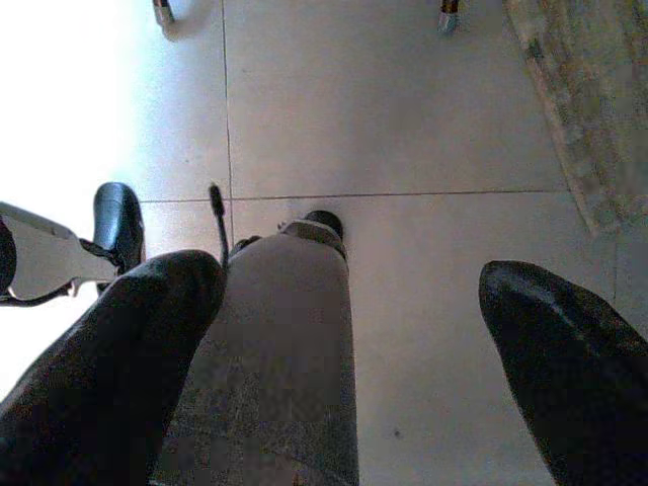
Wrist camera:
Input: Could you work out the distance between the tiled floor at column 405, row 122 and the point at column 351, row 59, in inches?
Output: 4.4 inches
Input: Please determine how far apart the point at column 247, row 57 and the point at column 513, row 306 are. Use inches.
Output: 22.5 inches
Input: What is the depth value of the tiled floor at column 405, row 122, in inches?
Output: 22.4 inches
